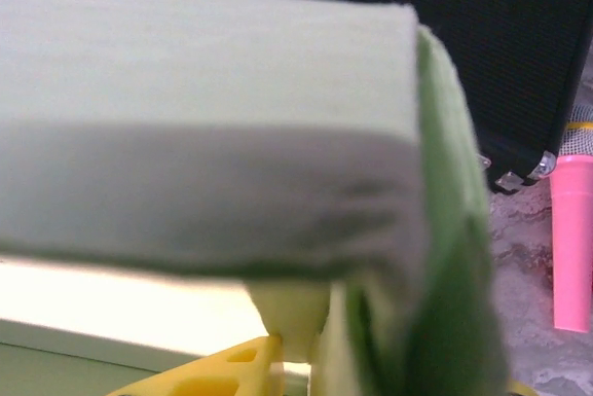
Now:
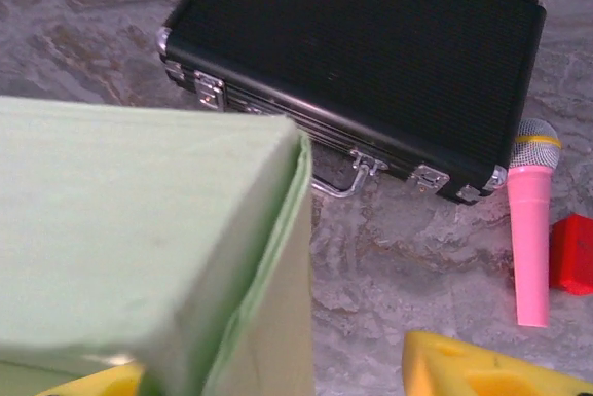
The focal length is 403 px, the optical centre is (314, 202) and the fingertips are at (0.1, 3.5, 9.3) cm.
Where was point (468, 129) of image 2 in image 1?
[515, 110]
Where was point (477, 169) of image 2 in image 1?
[523, 154]
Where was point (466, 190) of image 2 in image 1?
[507, 178]
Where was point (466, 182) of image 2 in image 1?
[508, 169]
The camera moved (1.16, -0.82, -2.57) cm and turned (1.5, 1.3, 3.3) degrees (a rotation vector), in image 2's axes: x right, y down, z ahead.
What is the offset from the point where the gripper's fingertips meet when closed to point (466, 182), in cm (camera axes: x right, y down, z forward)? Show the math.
In image 1: (508, 169)
Lens distortion: small
With the camera's turn undone = (508, 169) rotated by (-1.5, -1.3, -3.3) degrees = (495, 169)
Parallax in x = 495 - 466 = 29 px
Pixels from centre = 495 - 314 = 181 px
Depth = (focal length * move right - pixels from centre * move ahead) / parallax = (403 * 1.16 - 181 * (-2.57)) / 29 = (467.48 - (-465.17)) / 29 = 932.65 / 29 = 32.2 cm
Right of the camera = (x - centre x) * depth / focal length = (466 - 314) * 32.2 / 403 = 12.1 cm
Down from the camera = (y - centre y) * depth / focal length = (182 - 202) * 32.2 / 403 = -1.6 cm
From the fingertips = (right, down, depth) - fingertips = (12.1, -1.6, 32.2) - (0.1, 3.5, 9.3) = (12.0, -5.1, 22.9) cm
If I closed now, would that point be between the fingertips? no
